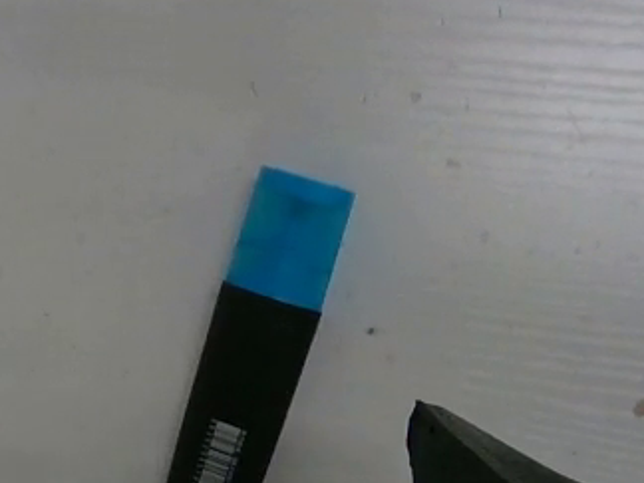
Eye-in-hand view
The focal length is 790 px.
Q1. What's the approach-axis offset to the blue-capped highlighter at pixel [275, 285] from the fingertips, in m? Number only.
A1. 0.055

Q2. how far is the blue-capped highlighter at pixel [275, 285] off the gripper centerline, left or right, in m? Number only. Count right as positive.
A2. 0.022

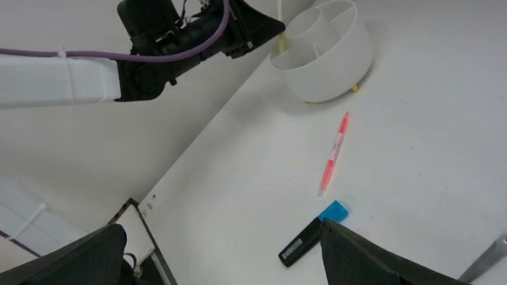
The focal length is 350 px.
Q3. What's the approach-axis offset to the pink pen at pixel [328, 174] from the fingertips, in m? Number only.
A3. 0.238

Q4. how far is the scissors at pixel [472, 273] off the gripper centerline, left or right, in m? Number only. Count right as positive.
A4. 0.224

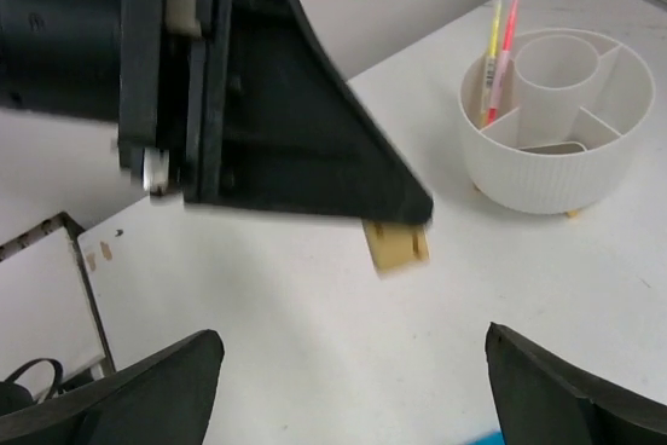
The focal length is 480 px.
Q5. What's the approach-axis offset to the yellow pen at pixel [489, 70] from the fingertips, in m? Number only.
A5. 0.317

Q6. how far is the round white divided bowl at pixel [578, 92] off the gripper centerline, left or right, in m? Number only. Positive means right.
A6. 0.159

